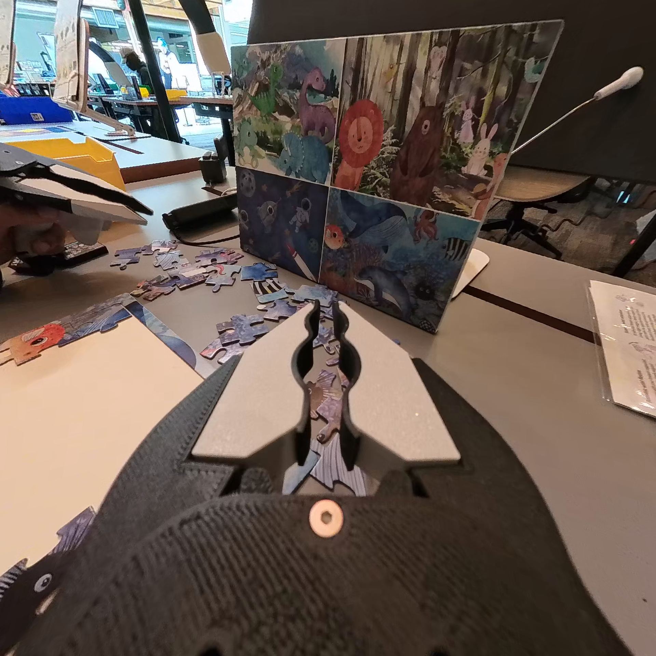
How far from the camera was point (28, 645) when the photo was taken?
0.040 meters

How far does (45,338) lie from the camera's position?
26.5cm

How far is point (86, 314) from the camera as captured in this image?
0.293 m

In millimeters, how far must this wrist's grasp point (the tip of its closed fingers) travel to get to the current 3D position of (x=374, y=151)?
175

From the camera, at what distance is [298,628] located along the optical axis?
38 millimetres

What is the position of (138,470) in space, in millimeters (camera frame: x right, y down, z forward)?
(-42, 32, 61)

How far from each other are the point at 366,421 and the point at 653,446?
0.257m

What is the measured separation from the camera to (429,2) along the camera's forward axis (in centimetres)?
22.3

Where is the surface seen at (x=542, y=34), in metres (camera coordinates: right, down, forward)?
(0.126, -0.172, 0.162)

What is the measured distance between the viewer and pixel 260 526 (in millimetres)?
49

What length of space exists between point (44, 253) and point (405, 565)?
46.3 centimetres

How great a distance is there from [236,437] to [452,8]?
335mm

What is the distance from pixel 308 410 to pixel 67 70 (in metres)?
1.445

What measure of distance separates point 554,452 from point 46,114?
229.4 cm

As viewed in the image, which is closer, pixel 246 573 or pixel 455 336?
pixel 246 573

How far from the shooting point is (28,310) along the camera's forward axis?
299mm

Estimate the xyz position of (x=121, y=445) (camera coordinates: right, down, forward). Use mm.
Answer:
(-142, 80, 189)

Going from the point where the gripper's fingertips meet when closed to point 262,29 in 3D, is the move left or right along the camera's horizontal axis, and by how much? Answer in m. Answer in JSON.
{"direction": "left", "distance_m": 0.077}

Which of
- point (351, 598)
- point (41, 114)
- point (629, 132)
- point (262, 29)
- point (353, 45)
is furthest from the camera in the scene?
point (41, 114)

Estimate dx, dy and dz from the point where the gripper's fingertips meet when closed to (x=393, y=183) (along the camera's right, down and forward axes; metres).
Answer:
(0.059, -0.114, 0.093)

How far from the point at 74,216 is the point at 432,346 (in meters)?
0.400

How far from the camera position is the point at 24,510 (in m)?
0.159

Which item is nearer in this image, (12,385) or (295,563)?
(295,563)

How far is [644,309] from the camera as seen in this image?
0.313 m

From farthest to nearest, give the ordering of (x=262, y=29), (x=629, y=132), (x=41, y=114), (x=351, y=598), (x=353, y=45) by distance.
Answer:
(x=41, y=114), (x=262, y=29), (x=353, y=45), (x=629, y=132), (x=351, y=598)

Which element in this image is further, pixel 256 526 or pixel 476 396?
pixel 476 396

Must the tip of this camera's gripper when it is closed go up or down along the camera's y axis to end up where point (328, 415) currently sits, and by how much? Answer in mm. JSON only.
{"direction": "down", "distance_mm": 81}
